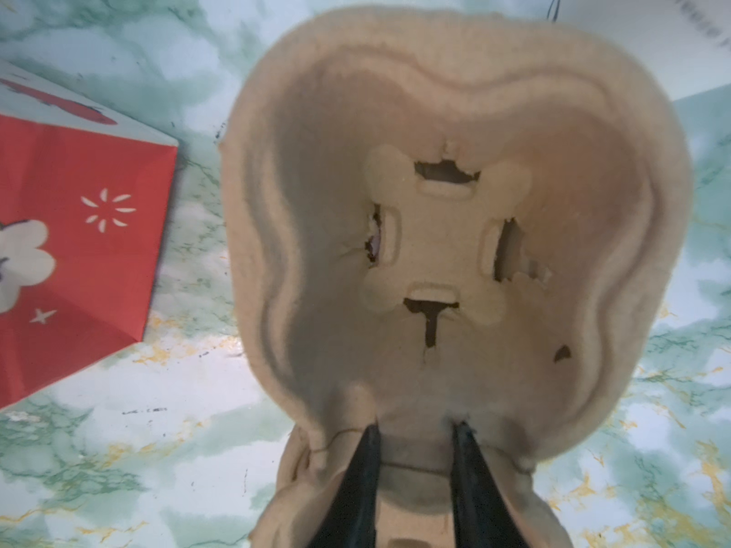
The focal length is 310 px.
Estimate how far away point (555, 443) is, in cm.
8.5
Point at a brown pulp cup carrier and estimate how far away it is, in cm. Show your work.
Position in the image: (440, 113)
Opposite edges: (232, 278), (669, 275)
Apparent size = √((669 − 232)² + (278 − 275)²) = 437 px
Actual size ≈ 10.3 cm
Depth = focal length × actual size ÷ apparent size = 310 × 10.3 ÷ 437 = 7.3 cm
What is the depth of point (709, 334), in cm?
18.0
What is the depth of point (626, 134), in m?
0.064
